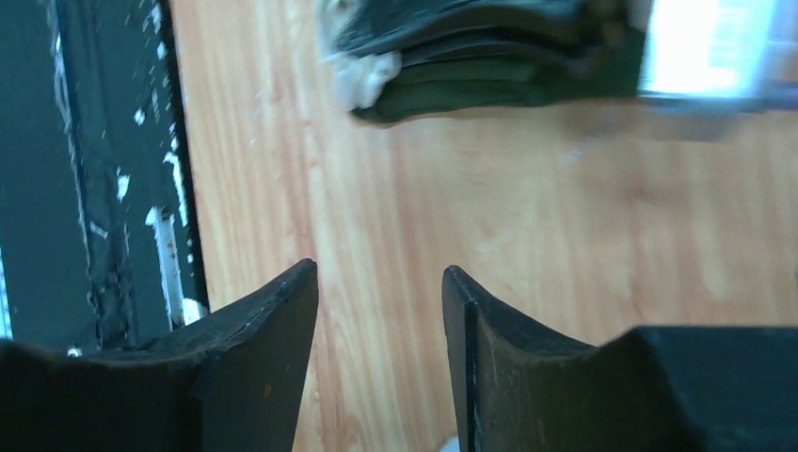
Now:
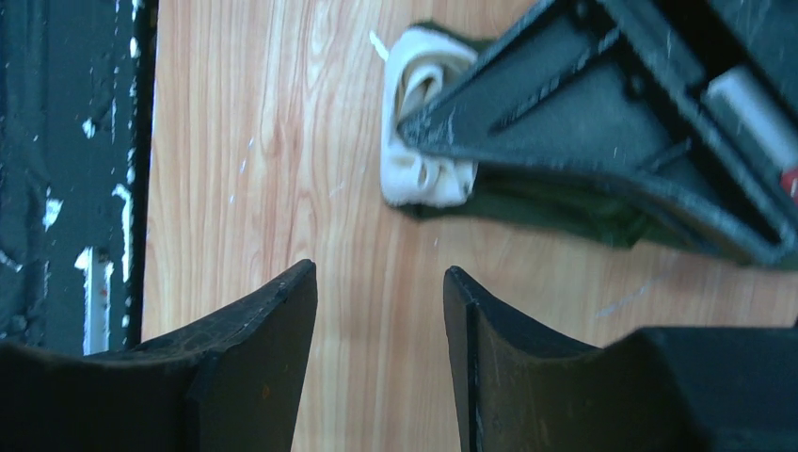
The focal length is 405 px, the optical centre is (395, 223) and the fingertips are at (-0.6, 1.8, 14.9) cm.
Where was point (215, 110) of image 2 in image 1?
[228, 79]
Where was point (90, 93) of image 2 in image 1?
[136, 91]
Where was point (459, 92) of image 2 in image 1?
out of view
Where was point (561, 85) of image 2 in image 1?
out of view
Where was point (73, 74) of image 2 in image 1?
[123, 81]
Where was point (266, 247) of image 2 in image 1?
[286, 171]
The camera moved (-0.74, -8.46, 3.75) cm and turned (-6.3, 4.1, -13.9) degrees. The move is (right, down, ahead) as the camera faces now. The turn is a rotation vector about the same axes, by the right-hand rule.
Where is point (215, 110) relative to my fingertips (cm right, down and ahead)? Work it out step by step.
Match in image 1: (228, 79)
Lens distortion: small
With the camera's turn undone = (228, 79) rotated by (6.3, -4.1, 13.9) degrees = (232, -22)
Disparity in y = -22 − 110 = -132 px
Pixels from centre = -22 − 223 = -245 px
Depth = (focal length × move down − pixels from centre × move ahead) / disparity = (405 × (-8.46) − (-245) × 3.75) / (-132) = (-3426.3 − (-918.75)) / (-132) = -2507.55 / (-132) = 19.0 cm
Right of the camera = (x − centre x) × depth / focal length = (215 − 395) × 19.0 / 405 = -8.4 cm
Down from the camera = (y − centre y) × depth / focal length = (110 − 223) × 19.0 / 405 = -5.3 cm
Offset = (right, down, depth) − fingertips = (-8.4, -5.3, 19.0) − (-0.6, 1.8, 14.9) = (-7.8, -7.1, 4.1) cm
Would the fingertips close on that exact spot? no
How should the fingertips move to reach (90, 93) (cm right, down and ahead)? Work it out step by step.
Match in image 1: (136, 91)
Lens distortion: small
With the camera's turn undone = (136, 91) rotated by (6.3, -4.1, 13.9) degrees = (128, -38)
Disparity in y = -38 − 93 = -131 px
Pixels from centre = -38 − 223 = -261 px
Depth = (focal length × move down − pixels from centre × move ahead) / disparity = (405 × (-8.46) − (-261) × 3.75) / (-131) = (-3426.3 − (-978.75)) / (-131) = -2447.55 / (-131) = 18.7 cm
Right of the camera ≈ -14.3 cm
Down from the camera ≈ -6.1 cm
Offset = (right, down, depth) − fingertips = (-14.3, -6.1, 18.7) − (-0.6, 1.8, 14.9) = (-13.7, -7.9, 3.8) cm
Would the fingertips close on that exact spot? no
